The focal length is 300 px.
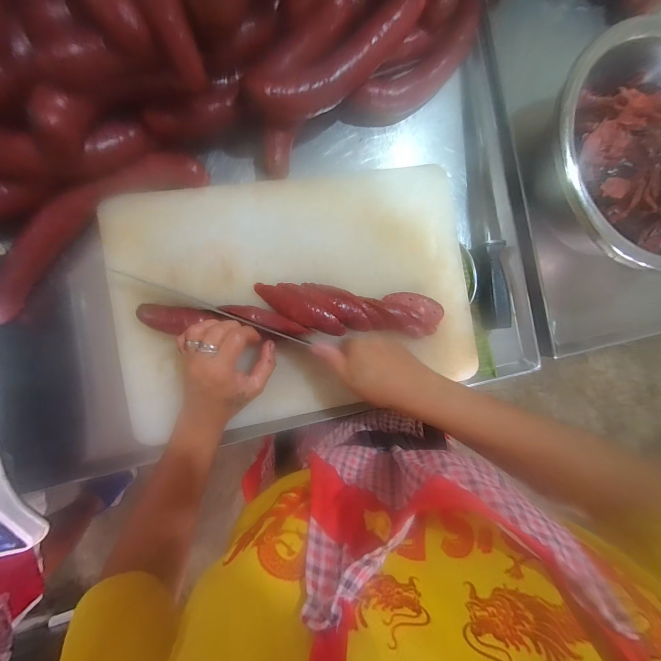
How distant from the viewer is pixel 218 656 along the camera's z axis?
150 mm

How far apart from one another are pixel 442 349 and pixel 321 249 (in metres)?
0.21

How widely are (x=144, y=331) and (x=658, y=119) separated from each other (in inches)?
25.59

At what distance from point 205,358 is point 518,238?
441 millimetres

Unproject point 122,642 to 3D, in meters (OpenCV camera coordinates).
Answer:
(-0.139, 0.209, 0.199)

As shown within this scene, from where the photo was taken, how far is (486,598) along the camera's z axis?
0.16 m

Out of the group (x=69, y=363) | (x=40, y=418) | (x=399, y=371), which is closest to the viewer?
(x=399, y=371)

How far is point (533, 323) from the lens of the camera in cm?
43.7

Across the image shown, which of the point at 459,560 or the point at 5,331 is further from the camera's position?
the point at 5,331

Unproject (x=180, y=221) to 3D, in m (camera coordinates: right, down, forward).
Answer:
(-0.180, -0.131, 0.358)

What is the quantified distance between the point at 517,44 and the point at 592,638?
0.76 metres

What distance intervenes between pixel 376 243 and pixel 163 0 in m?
0.29

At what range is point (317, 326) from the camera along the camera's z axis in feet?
1.15

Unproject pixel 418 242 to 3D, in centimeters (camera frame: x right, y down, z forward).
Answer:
(11.5, -11.6, 39.2)

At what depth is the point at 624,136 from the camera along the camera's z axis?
0.35 m

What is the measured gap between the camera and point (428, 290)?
0.40m

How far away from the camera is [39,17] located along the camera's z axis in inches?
9.76

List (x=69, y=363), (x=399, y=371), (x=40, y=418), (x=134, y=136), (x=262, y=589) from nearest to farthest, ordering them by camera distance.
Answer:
(x=262, y=589)
(x=399, y=371)
(x=134, y=136)
(x=40, y=418)
(x=69, y=363)

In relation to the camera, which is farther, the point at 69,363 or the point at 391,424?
the point at 69,363

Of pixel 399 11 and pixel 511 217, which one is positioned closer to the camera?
pixel 399 11

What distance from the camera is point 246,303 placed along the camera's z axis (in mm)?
360

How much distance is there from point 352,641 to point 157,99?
0.47 metres

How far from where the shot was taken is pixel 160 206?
0.36 metres
